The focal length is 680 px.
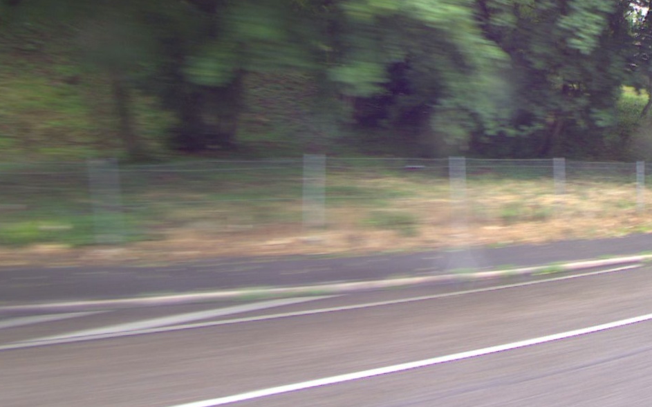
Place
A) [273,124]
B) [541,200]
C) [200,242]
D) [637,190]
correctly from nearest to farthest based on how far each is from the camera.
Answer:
[200,242], [541,200], [637,190], [273,124]

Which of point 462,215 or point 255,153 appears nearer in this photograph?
point 462,215

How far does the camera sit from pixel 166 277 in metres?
8.55

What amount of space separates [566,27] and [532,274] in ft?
21.5

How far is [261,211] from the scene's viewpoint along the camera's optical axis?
10220 millimetres

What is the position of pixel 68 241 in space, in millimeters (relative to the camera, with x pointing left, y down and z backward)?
(3079, 429, -9109)

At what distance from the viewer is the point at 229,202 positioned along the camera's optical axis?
10718 mm

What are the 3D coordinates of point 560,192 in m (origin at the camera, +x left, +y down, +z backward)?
(-4.76, -0.19, -13.30)

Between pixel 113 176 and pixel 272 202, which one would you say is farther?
pixel 113 176

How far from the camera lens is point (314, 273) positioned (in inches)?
338

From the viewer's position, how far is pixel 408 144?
57.8 feet

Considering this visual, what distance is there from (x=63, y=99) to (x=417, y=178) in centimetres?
978

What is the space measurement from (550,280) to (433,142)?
7.68 meters

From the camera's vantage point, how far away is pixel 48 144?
51.3ft

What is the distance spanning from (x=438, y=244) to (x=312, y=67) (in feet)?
10.5

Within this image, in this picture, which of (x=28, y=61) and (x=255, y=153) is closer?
(x=255, y=153)

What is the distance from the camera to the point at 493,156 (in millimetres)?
17517

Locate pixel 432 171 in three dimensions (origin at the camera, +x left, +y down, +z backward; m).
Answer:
(-2.51, -0.73, -15.89)

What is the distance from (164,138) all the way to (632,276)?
390 inches

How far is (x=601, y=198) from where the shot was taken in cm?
1286

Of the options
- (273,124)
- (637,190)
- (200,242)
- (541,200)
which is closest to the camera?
(200,242)

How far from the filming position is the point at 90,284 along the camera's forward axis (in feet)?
27.0

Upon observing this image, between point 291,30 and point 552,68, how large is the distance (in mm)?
10209
